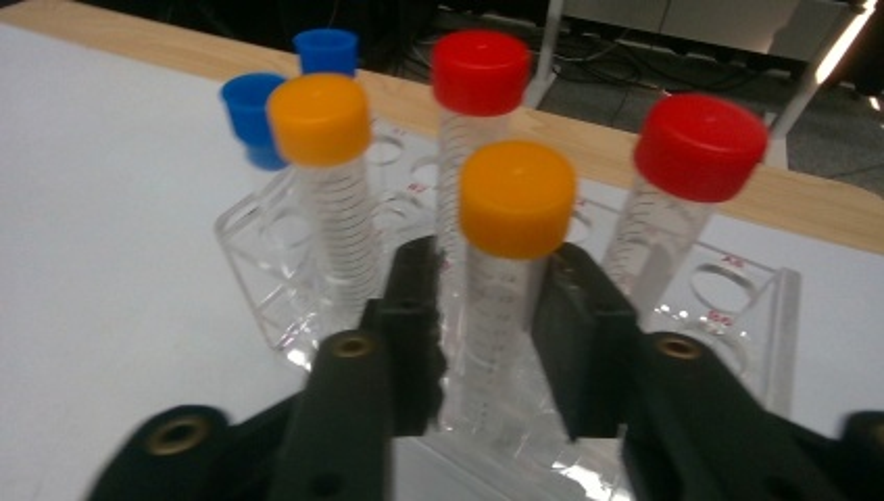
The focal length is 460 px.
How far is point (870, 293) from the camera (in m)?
0.222
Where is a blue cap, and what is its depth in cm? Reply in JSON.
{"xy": [324, 46], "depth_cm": 12.0}
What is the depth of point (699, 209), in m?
0.085
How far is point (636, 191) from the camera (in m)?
0.093
